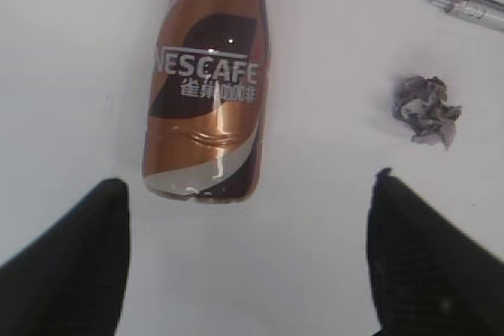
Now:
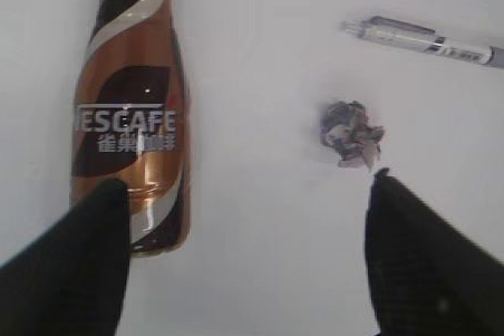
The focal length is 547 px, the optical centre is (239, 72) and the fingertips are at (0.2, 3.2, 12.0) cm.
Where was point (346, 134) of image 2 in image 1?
[423, 109]
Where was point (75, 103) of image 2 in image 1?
[158, 45]
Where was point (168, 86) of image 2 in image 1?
[254, 38]
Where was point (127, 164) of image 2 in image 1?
[206, 111]
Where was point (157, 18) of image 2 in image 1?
out of view
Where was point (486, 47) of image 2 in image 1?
out of view
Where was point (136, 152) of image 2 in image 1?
[215, 101]
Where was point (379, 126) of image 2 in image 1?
[457, 106]
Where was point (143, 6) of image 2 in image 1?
out of view
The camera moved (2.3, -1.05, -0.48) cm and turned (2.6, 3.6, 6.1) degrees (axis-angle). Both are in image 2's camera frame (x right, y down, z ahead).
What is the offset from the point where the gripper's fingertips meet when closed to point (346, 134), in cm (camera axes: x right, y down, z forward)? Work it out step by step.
Same point in image 1: (423, 109)
Lens distortion: small
With the camera's turn undone = (423, 109) rotated by (-2.6, -3.6, -6.1) degrees = (390, 115)
Parallax in x = 390 − 346 = 44 px
Pixels from centre = 390 − 239 = 151 px
Depth = (focal length × move right − pixels from centre × move ahead) / parallax = (547 × 2.3 − 151 × (-0.48)) / 44 = (1258.1 − (-72.48)) / 44 = 1330.58 / 44 = 30.2 cm
Right of the camera = (x − centre x) × depth / focal length = (346 − 239) × 30.2 / 547 = 5.9 cm
Down from the camera = (y − centre y) × depth / focal length = (134 − 72) × 30.2 / 547 = 3.4 cm
From the fingertips = (right, down, depth) − fingertips = (5.9, 3.4, 30.2) − (0.2, 3.2, 12.0) = (5.7, 0.2, 18.2) cm
Would closing now pinch that exact spot? no
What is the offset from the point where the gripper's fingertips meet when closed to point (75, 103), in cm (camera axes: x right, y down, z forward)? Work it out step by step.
Same point in image 1: (158, 45)
Lens distortion: small
With the camera's turn undone = (158, 45) rotated by (-2.6, -3.6, -6.1) degrees = (122, 80)
Parallax in x = 122 − 75 = 47 px
Pixels from centre = 122 − 239 = -117 px
Depth = (focal length × move right − pixels from centre × move ahead) / parallax = (547 × 2.3 − (-117) × (-0.48)) / 47 = (1258.1 − 56.16) / 47 = 1201.94 / 47 = 25.6 cm
Right of the camera = (x − centre x) × depth / focal length = (75 − 239) × 25.6 / 547 = -7.7 cm
Down from the camera = (y − centre y) × depth / focal length = (103 − 72) × 25.6 / 547 = 1.5 cm
From the fingertips = (right, down, depth) − fingertips = (-7.7, 1.5, 25.6) − (0.2, 3.2, 12.0) = (-7.9, -1.7, 13.6) cm
Would closing now pinch that exact spot? no
